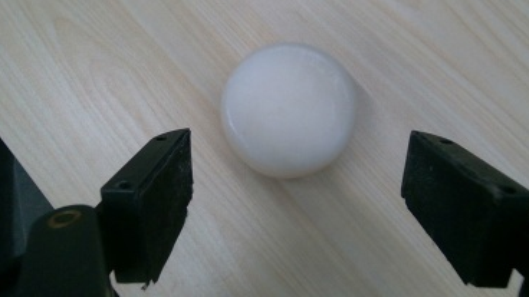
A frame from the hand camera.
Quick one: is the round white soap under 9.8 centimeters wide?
Yes
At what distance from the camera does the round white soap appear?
Approximately 14.4 centimeters
